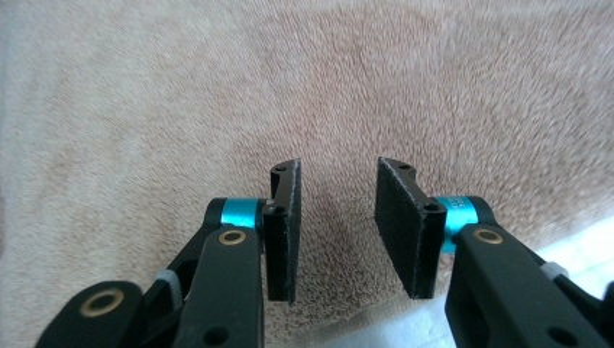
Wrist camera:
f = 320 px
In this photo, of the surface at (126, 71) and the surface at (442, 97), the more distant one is the surface at (126, 71).
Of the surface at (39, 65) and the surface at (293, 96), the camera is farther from the surface at (39, 65).
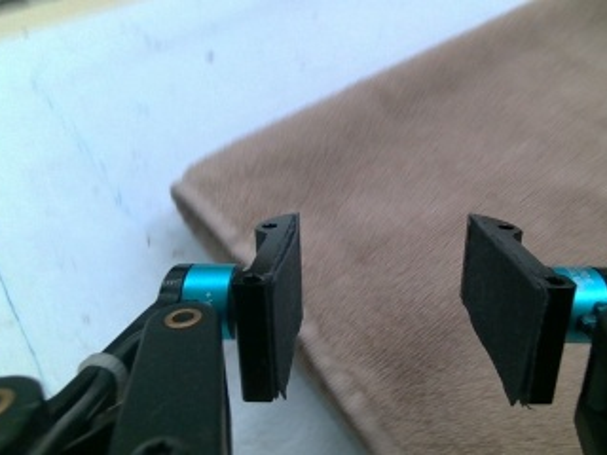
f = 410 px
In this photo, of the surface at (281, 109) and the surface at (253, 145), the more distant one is the surface at (281, 109).
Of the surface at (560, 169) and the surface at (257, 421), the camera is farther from the surface at (560, 169).
